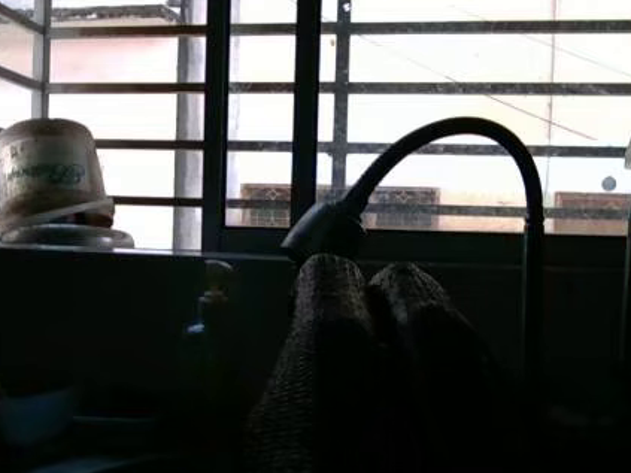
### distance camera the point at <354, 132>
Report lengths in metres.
~0.821 metres

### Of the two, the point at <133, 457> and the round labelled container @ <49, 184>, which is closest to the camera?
the point at <133, 457>

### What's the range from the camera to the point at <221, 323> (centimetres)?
~58.0 centimetres

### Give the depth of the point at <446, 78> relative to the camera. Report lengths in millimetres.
~805 millimetres

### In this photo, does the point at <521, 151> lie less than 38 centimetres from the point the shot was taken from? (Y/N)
N

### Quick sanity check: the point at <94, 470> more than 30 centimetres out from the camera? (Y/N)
Y

